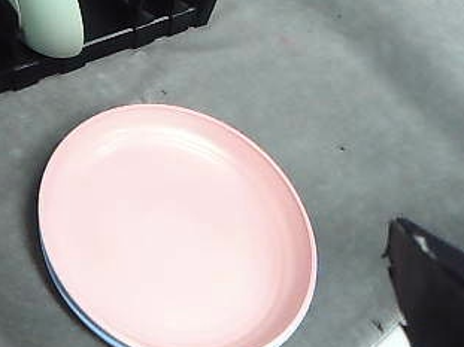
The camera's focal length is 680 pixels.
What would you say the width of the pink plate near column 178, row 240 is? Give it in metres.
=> 0.199
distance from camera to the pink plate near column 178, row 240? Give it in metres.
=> 0.485
